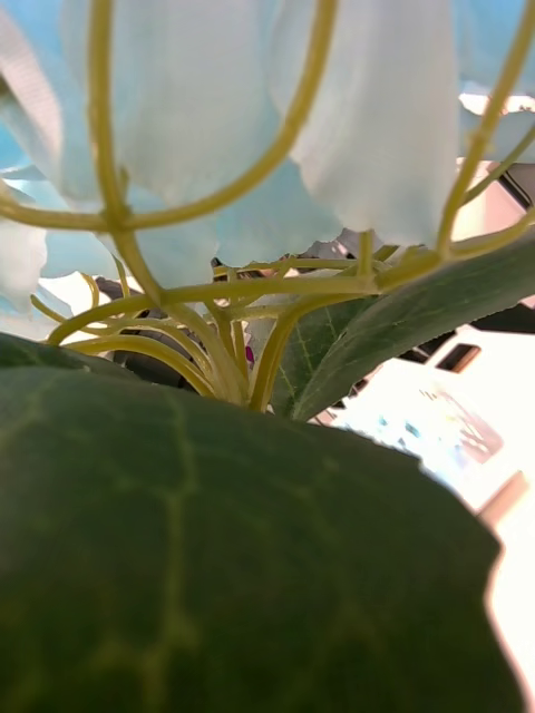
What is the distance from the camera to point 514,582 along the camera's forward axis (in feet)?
1.267

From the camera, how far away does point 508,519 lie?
0.442 meters

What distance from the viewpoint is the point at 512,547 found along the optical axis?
16.33 inches

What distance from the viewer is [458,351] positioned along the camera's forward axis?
820 millimetres

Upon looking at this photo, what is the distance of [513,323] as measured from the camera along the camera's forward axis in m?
0.737

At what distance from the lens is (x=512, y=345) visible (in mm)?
687

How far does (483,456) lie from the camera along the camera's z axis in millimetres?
519
